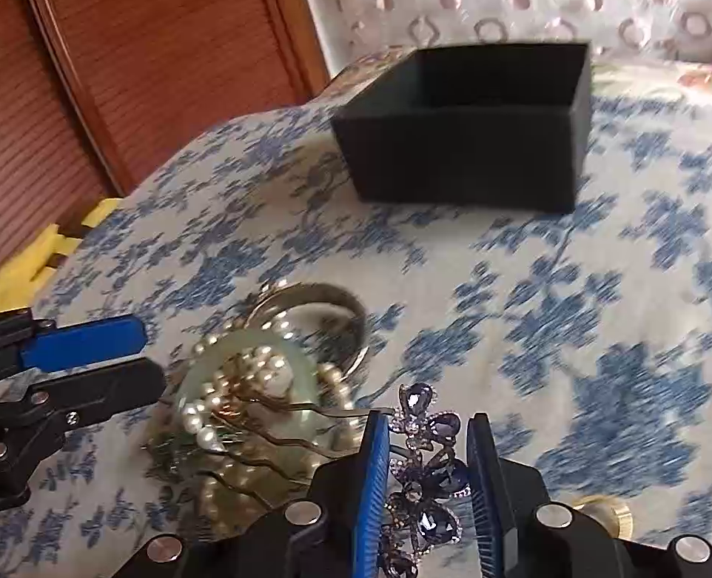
Point (272, 246) lies at roughly 26.7 centimeters from the camera.
Point (517, 563) sits 6.5 centimeters from the camera.
Point (436, 285) sits 20.0 centimeters from the camera.
The camera sees point (68, 412) at a depth of 12.8 centimeters.
Of point (516, 30) and point (92, 438), the camera is farther from point (516, 30).
From the viewpoint of this photo, point (451, 254) is 21.2 centimeters away.
